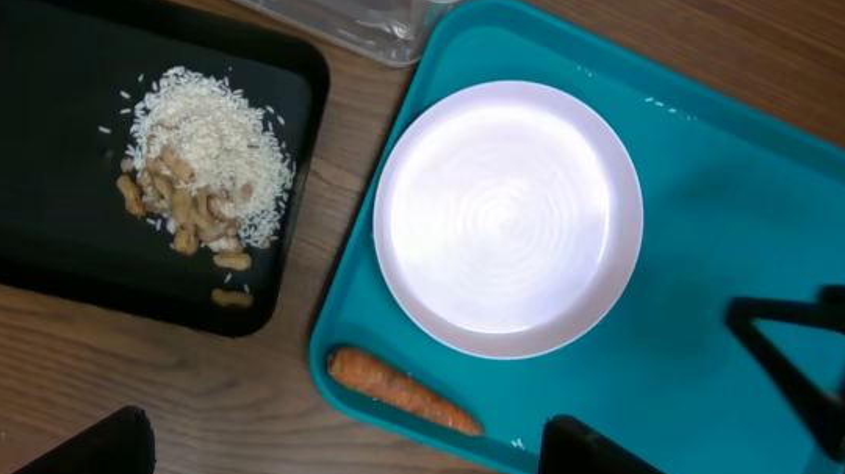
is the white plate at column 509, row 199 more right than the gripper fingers yes
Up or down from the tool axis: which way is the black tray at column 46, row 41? up
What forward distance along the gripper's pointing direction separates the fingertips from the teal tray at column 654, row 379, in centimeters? 23.0 centimeters
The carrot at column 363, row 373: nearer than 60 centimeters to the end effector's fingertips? yes
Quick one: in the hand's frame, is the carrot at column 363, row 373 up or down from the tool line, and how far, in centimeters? 14.4 centimeters down
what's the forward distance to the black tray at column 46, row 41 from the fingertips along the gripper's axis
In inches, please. 11.3 inches
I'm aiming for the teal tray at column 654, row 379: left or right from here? right
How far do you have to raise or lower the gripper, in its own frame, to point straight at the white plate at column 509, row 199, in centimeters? 5.0 centimeters down
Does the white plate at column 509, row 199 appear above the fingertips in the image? yes
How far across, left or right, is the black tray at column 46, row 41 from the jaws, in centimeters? 19.9 centimeters left
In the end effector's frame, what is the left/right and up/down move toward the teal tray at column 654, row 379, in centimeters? 23.0 centimeters right, 17.9 centimeters down
